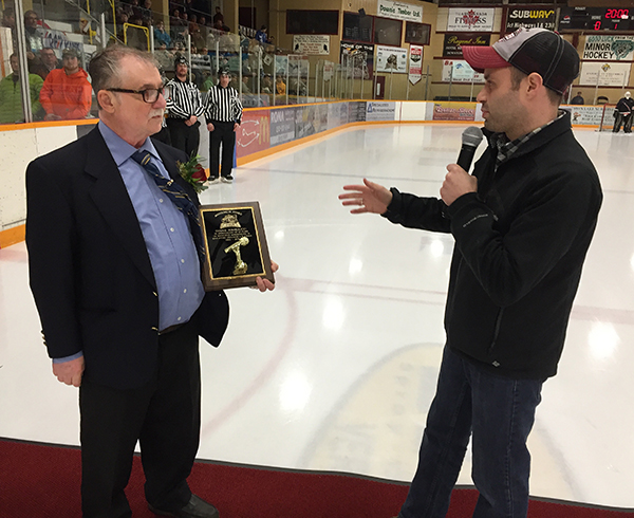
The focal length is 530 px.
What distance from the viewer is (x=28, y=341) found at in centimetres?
306

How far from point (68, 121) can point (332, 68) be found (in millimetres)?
13466

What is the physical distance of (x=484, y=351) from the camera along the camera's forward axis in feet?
4.29

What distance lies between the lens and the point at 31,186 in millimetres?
1267

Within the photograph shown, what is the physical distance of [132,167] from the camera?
140 centimetres

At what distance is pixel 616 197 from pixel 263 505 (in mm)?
7687

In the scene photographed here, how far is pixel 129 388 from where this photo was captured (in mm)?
1438

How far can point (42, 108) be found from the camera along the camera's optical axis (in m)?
5.21

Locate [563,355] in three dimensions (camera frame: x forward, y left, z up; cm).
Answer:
(308, -144, -56)

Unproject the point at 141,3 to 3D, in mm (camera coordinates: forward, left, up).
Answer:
(14133, 4699, 6816)

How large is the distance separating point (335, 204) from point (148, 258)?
5.48 meters

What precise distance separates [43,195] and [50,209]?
0.04 meters

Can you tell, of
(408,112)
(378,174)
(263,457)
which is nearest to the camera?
(263,457)

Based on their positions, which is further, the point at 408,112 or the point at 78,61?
the point at 408,112

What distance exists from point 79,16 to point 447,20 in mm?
25367

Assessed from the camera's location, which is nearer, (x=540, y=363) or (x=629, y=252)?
(x=540, y=363)

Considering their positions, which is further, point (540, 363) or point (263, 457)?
point (263, 457)

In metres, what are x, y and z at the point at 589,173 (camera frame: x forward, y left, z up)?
(1.13, -0.58, 0.18)

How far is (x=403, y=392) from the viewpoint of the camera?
265 centimetres

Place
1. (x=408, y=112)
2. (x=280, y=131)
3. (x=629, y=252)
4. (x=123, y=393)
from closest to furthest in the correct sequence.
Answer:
1. (x=123, y=393)
2. (x=629, y=252)
3. (x=280, y=131)
4. (x=408, y=112)

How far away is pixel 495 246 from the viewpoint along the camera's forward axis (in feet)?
3.78

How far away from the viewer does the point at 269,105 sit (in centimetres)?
1173

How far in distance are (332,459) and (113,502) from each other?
0.88 meters
